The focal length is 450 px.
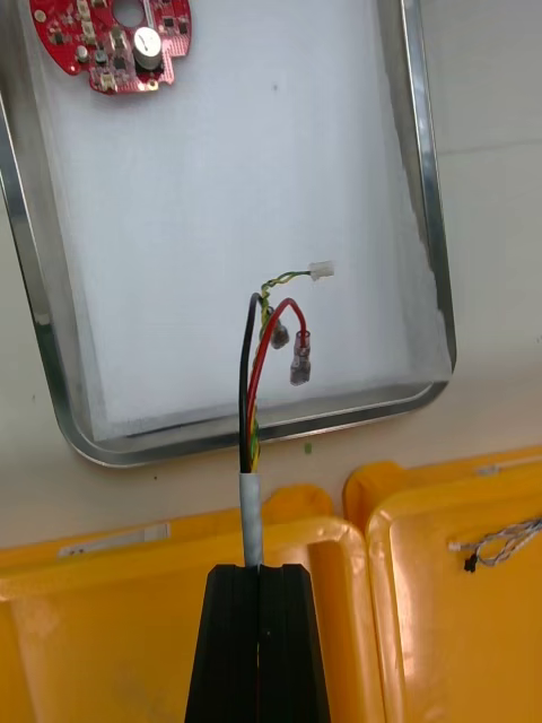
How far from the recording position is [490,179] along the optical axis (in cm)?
31.1

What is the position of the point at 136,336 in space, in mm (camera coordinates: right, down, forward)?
(-83, -17, 295)

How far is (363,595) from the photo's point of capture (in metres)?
0.268

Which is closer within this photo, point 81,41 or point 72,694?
point 81,41

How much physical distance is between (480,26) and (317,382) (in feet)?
0.861

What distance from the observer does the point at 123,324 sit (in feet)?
0.962

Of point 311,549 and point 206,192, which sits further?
point 311,549

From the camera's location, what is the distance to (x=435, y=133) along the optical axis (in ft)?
0.992

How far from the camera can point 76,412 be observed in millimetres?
276

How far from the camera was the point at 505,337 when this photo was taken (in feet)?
1.075

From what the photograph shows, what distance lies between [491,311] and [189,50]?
0.270 meters

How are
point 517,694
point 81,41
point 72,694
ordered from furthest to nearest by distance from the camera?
point 517,694, point 72,694, point 81,41

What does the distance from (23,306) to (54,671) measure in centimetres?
26.6

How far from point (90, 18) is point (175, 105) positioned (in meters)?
0.064

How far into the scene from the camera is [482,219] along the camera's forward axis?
0.314 metres

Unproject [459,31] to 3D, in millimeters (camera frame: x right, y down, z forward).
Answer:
(132, -221, 294)

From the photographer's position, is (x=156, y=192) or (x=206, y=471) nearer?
(x=156, y=192)

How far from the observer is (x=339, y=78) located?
0.941 feet

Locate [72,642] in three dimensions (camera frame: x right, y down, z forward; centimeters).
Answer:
(-13.8, 20.6, 32.2)

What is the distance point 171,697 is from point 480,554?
26.2cm

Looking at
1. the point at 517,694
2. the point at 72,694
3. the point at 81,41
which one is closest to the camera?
the point at 81,41

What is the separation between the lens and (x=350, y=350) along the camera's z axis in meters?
0.312

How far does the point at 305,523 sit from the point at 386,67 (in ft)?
0.962
